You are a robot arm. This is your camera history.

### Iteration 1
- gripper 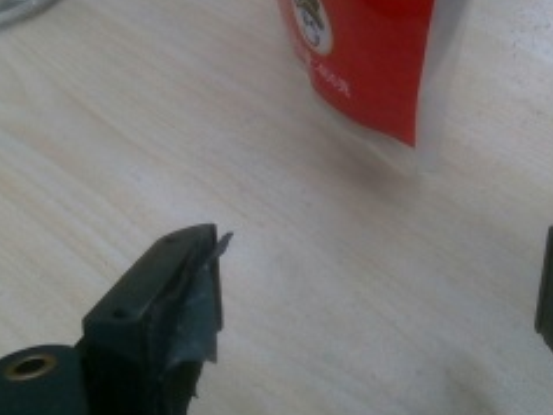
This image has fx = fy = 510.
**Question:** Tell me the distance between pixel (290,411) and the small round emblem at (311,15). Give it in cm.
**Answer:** 10.1 cm.


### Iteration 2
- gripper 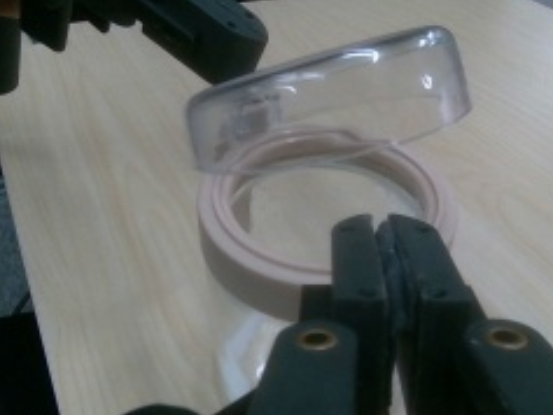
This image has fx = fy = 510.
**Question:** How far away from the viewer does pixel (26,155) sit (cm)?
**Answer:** 33.2 cm.

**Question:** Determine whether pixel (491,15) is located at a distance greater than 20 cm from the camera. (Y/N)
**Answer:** Y.

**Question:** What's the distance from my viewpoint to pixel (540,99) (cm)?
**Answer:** 40.2 cm.


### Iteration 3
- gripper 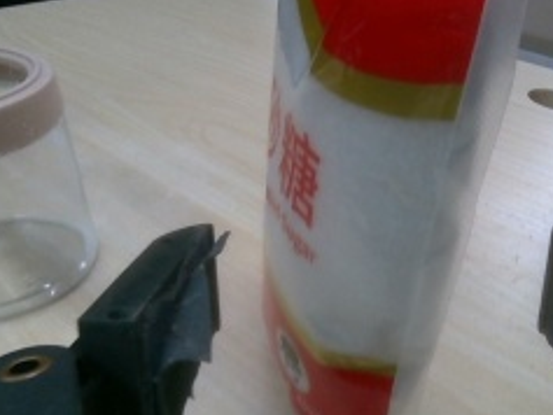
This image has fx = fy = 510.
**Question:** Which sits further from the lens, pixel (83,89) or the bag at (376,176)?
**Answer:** Pixel (83,89).

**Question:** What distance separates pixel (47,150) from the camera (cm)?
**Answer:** 20.6 cm.


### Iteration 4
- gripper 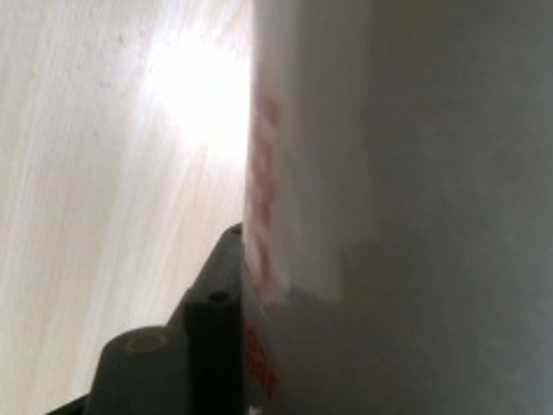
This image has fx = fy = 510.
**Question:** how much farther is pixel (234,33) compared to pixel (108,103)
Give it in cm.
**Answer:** 7.8 cm.

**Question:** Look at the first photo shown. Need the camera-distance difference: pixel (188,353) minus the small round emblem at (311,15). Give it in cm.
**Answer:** -5.7 cm.

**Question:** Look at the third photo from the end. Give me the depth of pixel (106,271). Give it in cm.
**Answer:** 25.8 cm.

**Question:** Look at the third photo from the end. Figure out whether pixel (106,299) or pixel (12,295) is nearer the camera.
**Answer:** Pixel (106,299).

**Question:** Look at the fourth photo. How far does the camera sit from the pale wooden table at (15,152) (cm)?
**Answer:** 18.4 cm.

